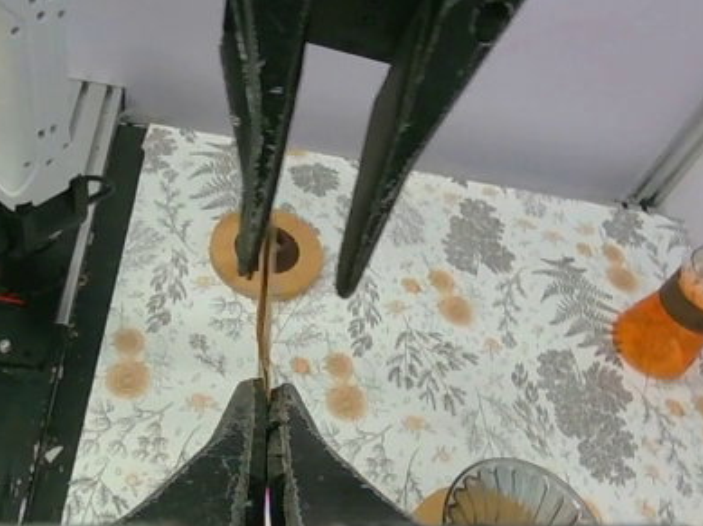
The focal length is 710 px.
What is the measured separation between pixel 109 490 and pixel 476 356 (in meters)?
0.388

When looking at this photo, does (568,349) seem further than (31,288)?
Yes

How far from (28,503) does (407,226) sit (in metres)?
0.509

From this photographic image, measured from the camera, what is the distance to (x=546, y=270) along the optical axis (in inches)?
33.85

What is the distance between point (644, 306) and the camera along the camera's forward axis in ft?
2.595

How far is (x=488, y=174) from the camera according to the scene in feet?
3.321

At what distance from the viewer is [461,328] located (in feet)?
2.503

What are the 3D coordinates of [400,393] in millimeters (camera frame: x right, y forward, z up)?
(46, 686, -126)

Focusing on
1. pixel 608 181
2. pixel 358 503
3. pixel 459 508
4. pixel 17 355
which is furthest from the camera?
pixel 608 181

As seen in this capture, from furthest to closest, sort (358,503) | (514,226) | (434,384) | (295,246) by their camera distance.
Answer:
(514,226) > (295,246) > (434,384) > (358,503)

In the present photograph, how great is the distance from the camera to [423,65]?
0.174 metres

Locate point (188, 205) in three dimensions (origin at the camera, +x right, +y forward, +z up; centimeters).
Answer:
(-17.9, 77.1, 6.3)

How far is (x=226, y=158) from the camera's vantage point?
835 mm

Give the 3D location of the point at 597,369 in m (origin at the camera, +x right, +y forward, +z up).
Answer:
(0.260, 0.777, -0.115)

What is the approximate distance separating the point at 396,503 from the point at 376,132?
0.480 meters

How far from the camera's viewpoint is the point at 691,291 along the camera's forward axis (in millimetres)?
740

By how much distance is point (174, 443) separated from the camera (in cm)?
58.6

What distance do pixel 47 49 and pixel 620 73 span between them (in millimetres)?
696

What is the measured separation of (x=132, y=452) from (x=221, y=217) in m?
0.293

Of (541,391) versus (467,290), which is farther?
(467,290)

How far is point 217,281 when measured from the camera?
28.10 inches

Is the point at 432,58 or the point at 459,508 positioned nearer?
the point at 432,58

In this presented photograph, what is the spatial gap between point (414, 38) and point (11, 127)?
14.85 inches
